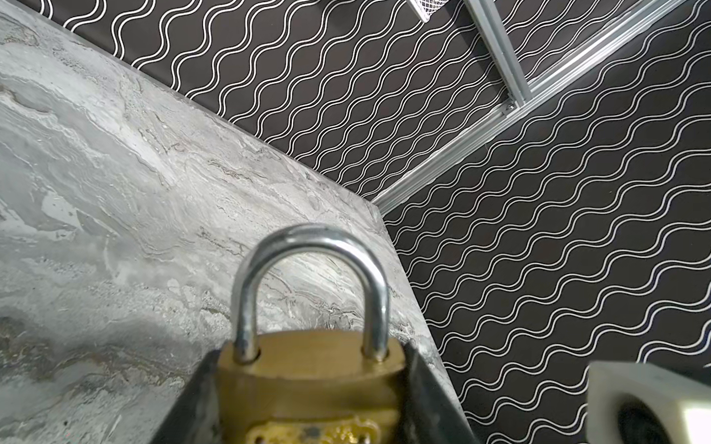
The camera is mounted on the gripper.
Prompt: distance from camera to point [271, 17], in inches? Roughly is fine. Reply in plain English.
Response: Measured from the camera, point [271, 17] is 17 inches away.

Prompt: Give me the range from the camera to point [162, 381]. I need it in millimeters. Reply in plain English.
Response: Point [162, 381] appears at a camera distance of 260 millimeters.

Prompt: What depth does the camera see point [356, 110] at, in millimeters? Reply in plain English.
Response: The distance between the lens and point [356, 110] is 643 millimeters.

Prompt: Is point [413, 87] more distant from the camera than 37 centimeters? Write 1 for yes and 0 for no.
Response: 1

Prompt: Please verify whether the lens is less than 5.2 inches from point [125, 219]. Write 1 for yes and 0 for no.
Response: 0

